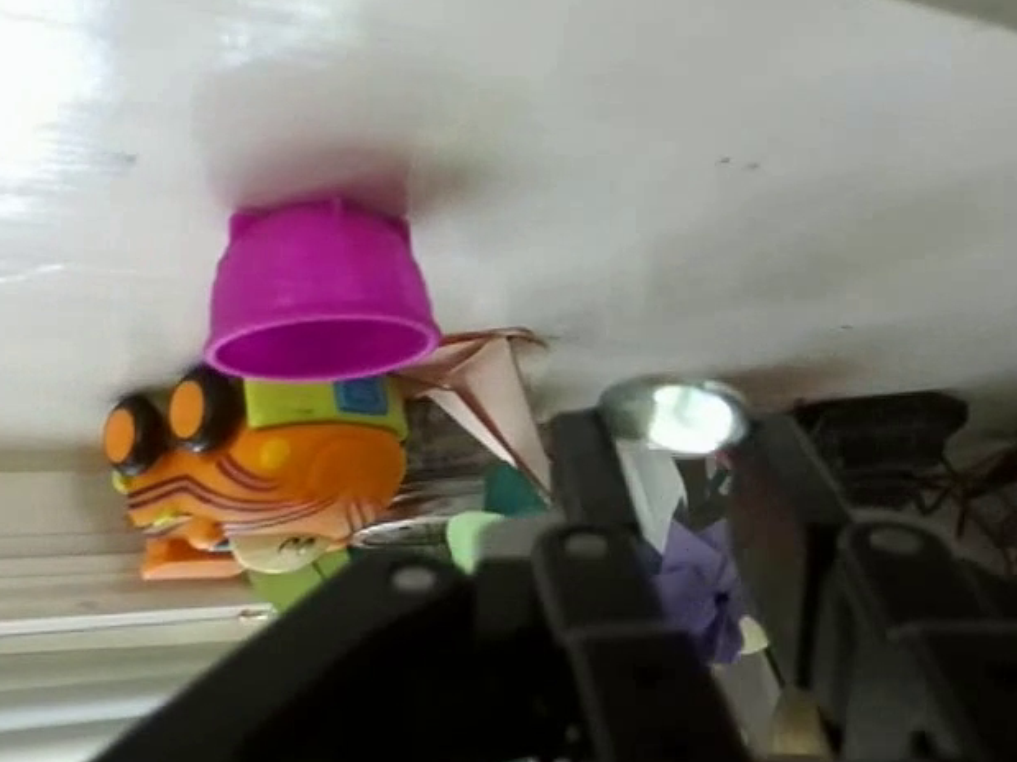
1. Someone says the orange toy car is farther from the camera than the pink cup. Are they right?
yes
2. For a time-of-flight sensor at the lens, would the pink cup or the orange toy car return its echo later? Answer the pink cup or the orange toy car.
the orange toy car
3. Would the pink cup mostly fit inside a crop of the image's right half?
no
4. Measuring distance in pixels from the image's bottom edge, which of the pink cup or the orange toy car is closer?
the orange toy car
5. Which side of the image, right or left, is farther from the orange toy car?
right
